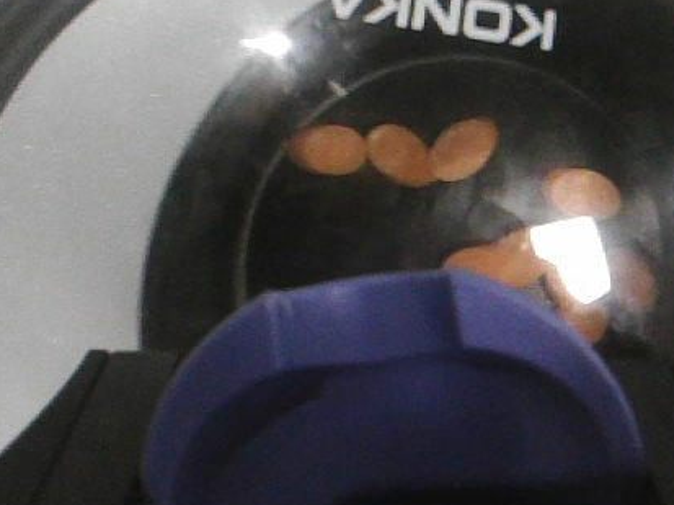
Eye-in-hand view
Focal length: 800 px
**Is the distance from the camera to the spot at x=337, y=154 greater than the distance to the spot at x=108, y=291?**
No

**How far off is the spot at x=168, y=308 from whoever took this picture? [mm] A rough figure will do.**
~239mm

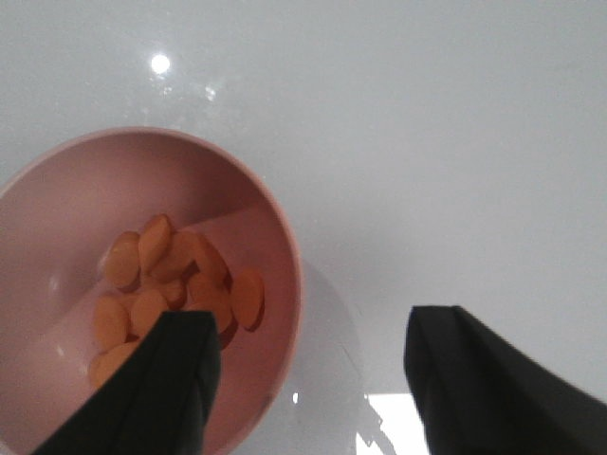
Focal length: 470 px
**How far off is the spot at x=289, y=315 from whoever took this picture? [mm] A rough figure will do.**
~199mm

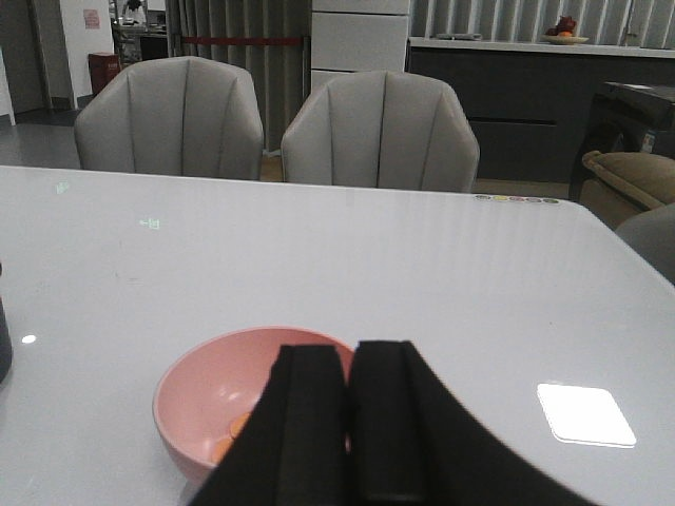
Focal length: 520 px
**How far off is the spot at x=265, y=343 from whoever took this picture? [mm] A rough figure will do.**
~379mm

